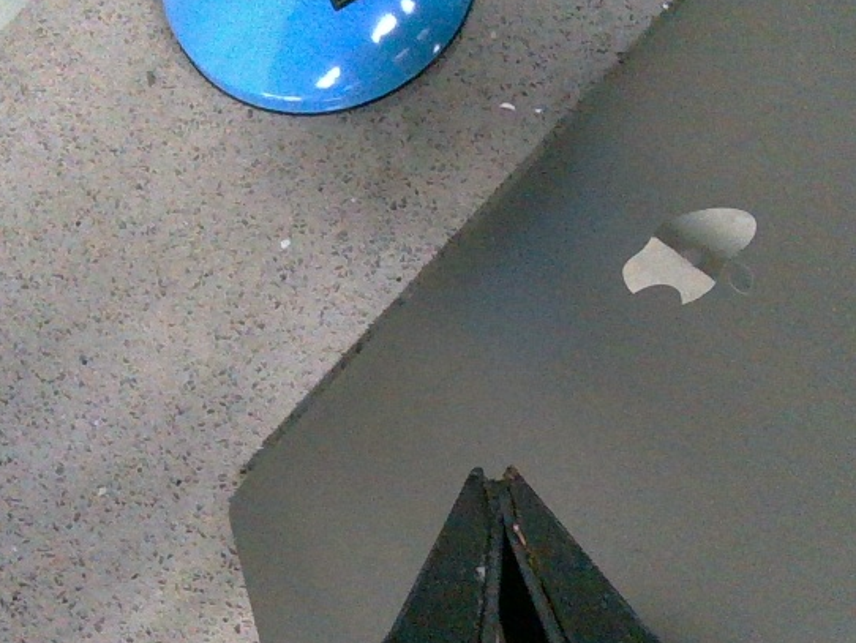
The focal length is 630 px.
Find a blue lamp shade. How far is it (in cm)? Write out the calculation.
Pixel: (304, 41)
Endpoints: (179, 41), (449, 41)
Apparent size = 449 - 179 = 270 px
Real size ≈ 11.7 cm
Distance from the camera = focal length × real size / apparent size = 630 × 11.7 / 270 = 27.3 cm
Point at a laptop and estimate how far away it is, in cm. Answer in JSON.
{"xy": [678, 326], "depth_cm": 22.4}
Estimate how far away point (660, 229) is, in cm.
23.3
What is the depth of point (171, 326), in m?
0.26
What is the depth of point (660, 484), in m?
0.21
